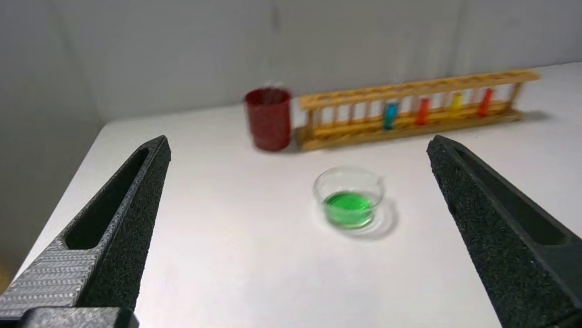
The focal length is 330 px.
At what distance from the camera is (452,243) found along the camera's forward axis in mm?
395

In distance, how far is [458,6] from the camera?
0.697 meters

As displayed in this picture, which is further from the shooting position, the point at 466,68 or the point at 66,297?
the point at 466,68

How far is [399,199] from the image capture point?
461mm

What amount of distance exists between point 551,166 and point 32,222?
1.117 m

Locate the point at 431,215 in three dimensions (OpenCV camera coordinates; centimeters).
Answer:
(17.8, 6.6, 43.4)

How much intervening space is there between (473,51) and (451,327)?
65.3cm

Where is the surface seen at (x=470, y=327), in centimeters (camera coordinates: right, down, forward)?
(16.5, 15.1, 31.7)

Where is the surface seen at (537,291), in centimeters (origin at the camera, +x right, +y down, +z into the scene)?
(5.2, 2.7, 7.4)

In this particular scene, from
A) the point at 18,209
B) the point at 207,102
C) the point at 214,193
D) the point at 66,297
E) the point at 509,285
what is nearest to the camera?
the point at 66,297

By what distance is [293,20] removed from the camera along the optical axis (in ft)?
2.152

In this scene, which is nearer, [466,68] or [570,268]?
[570,268]

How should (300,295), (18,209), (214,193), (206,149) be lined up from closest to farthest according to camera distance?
1. (300,295)
2. (214,193)
3. (206,149)
4. (18,209)

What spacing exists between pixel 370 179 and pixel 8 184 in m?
0.840

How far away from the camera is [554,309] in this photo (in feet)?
0.227

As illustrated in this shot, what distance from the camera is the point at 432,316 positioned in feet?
1.072

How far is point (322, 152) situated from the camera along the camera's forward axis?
1.858 feet

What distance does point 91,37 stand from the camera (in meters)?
0.608

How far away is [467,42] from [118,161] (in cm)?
76.7

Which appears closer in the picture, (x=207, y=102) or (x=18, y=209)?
(x=207, y=102)

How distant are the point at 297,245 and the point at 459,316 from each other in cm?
17.8

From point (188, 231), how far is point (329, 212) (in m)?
0.186

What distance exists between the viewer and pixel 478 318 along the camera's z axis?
1.059ft
